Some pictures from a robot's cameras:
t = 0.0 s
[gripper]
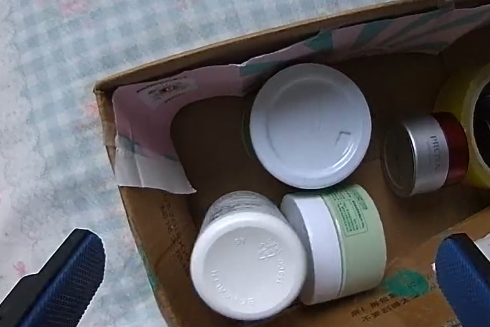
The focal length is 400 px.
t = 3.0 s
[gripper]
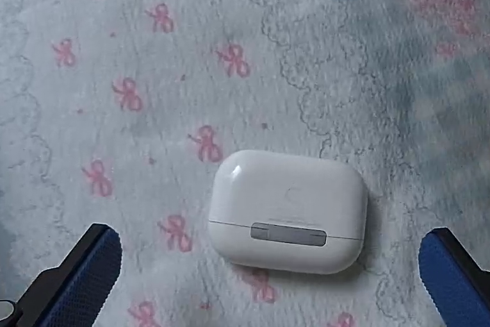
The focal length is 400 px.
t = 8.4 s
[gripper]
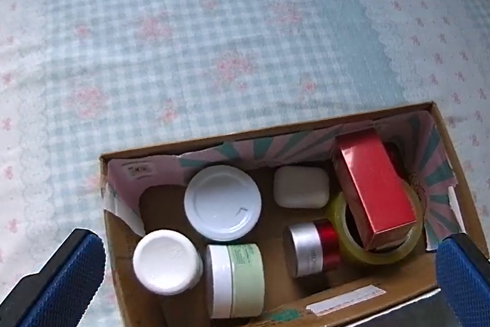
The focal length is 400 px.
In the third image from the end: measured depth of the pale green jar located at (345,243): 7.6 inches.
